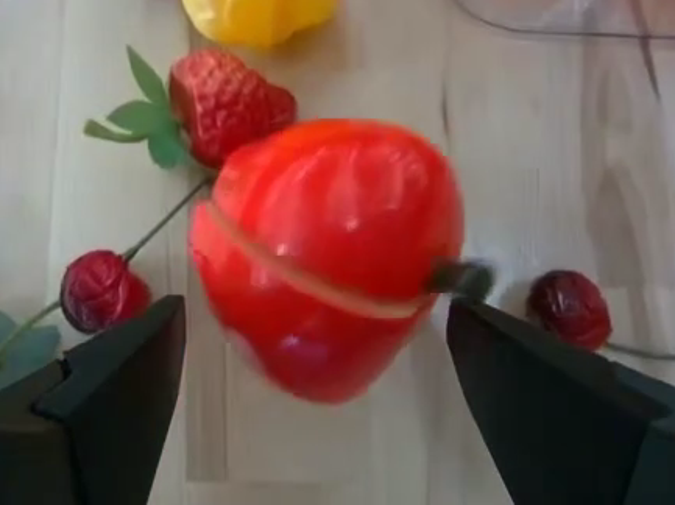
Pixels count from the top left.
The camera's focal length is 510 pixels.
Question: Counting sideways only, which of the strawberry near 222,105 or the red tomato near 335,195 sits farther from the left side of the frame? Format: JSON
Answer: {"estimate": "the red tomato"}

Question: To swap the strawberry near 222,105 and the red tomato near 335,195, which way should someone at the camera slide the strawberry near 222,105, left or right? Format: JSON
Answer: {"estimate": "right"}

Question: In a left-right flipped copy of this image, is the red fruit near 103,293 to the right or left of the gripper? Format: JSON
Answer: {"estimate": "right"}

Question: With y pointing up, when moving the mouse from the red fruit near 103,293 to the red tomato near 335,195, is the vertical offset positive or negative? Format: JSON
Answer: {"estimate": "positive"}

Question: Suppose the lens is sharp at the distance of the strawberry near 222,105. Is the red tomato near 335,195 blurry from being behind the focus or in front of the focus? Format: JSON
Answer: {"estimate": "in front of the focus"}

